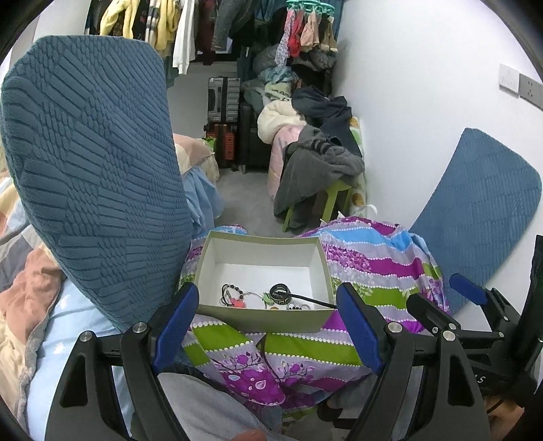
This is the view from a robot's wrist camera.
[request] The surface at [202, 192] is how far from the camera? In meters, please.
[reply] 0.676 m.
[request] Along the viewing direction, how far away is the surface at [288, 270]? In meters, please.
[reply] 0.508 m.
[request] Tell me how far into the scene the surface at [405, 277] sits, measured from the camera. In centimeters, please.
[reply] 51.9 cm.
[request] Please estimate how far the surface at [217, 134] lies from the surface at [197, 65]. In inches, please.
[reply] 35.8 in.
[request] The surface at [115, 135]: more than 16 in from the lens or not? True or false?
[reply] False.
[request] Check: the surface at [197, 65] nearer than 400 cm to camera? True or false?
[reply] True.
